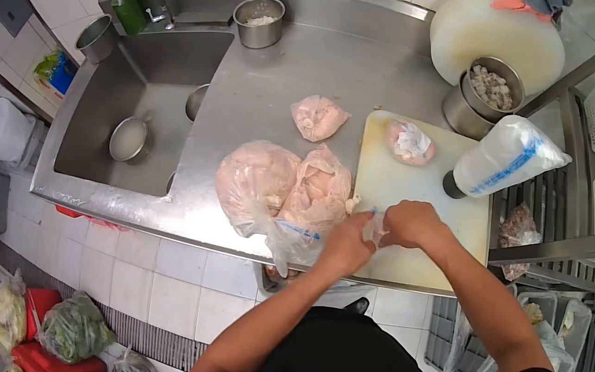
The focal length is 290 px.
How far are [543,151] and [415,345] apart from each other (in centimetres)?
141.9

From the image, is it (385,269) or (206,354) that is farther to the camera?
(385,269)

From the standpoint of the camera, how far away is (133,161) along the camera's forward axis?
3.179ft

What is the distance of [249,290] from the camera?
1425 millimetres

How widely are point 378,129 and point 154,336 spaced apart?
1584mm

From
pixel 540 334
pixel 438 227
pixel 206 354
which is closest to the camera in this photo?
pixel 206 354

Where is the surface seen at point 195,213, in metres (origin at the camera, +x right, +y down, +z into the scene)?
(-0.237, 0.055, 0.629)

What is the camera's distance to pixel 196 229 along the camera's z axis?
2.023 ft

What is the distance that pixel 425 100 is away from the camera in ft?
2.338

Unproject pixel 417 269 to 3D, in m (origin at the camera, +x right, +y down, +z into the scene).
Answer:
(0.255, 0.177, 0.555)

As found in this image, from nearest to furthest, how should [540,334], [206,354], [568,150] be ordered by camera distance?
[206,354] < [568,150] < [540,334]

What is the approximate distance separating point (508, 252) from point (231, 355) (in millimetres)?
824

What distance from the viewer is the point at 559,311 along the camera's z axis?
100.6 centimetres

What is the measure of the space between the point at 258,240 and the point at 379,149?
34.0 cm

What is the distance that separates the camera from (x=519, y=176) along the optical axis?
0.376m

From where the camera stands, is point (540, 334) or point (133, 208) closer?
point (133, 208)

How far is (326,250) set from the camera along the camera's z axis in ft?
1.469

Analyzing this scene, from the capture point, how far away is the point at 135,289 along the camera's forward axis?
1.378 meters

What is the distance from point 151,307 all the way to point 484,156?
1.666 metres

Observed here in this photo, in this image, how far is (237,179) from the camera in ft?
1.840

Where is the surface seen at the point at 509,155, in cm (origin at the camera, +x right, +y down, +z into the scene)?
(33.0, -6.1, 36.2)

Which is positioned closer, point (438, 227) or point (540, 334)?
point (438, 227)

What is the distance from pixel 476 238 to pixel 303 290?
43.4cm
